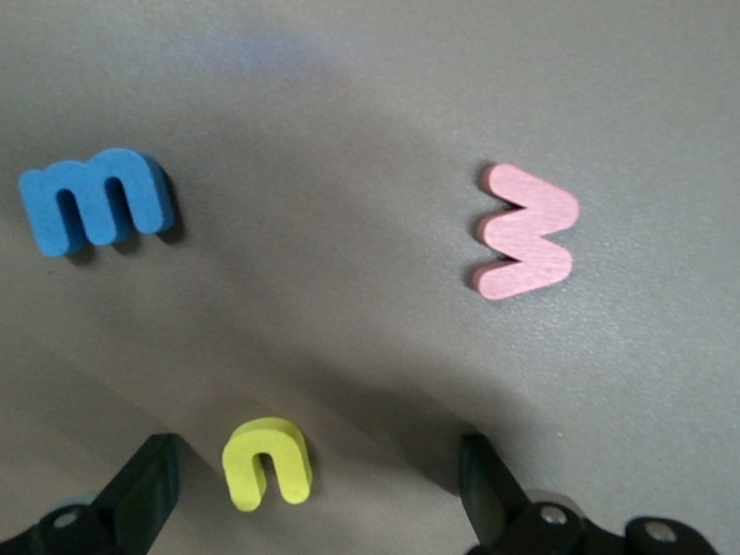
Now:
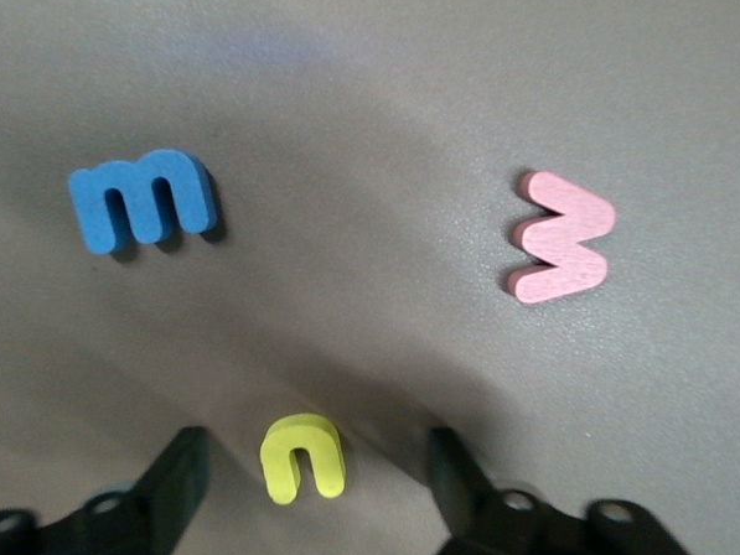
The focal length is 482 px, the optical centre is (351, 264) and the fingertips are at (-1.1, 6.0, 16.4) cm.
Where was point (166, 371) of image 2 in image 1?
[130, 375]
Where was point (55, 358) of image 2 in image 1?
[12, 365]
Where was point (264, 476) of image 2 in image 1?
[227, 482]
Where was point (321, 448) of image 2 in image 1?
[284, 453]
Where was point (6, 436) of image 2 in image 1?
out of view
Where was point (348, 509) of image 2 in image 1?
[322, 515]
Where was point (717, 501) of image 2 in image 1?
[693, 499]
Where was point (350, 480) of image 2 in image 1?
[317, 485]
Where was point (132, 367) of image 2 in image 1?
[93, 372]
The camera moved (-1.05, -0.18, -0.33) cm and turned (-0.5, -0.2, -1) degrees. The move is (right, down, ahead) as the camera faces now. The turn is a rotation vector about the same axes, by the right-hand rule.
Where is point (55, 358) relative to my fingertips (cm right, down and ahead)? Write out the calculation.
Same point in image 1: (12, 365)
Lens distortion: small
Corrected for the turn = (12, 365) rotated by (0.5, 0.2, 1) degrees = (13, 354)
Parallax in x = 13 - 55 = -42 px
Pixels from centre = 13 - 351 = -338 px
Depth = (focal length · move right - pixels from centre · move ahead) / parallax = (482 · (-1.05) - (-338) · (-0.33)) / (-42) = (-506.1 - 111.54) / (-42) = -617.64 / (-42) = 14.7 cm
Right of the camera = (x - centre x) · depth / focal length = (55 - 351) · 14.7 / 482 = -9.0 cm
Down from the camera = (y - centre y) · depth / focal length = (358 - 264) · 14.7 / 482 = 2.9 cm
Offset = (right, down, depth) - fingertips = (-9.0, 2.9, 14.7) - (-1.1, 6.0, 16.4) = (-7.9, -3.1, -1.7) cm
Between the fingers? no
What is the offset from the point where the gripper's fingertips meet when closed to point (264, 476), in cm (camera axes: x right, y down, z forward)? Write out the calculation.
Same point in image 1: (227, 482)
Lens distortion: small
Corrected for the turn = (227, 482) rotated by (0.5, 0.2, 1) degrees = (226, 475)
Parallax in x = 226 - 264 = -38 px
Pixels from centre = 226 - 351 = -125 px
Depth = (focal length · move right - pixels from centre · move ahead) / parallax = (482 · (-1.05) - (-125) · (-0.33)) / (-38) = (-506.1 - 41.25) / (-38) = -547.35 / (-38) = 14.4 cm
Right of the camera = (x - centre x) · depth / focal length = (264 - 351) · 14.4 / 482 = -2.6 cm
Down from the camera = (y - centre y) · depth / focal length = (476 - 264) · 14.4 / 482 = 6.3 cm
Offset = (right, down, depth) - fingertips = (-2.6, 6.3, 14.4) - (-1.1, 6.0, 16.4) = (-1.5, 0.3, -2.0) cm
Between the fingers? yes
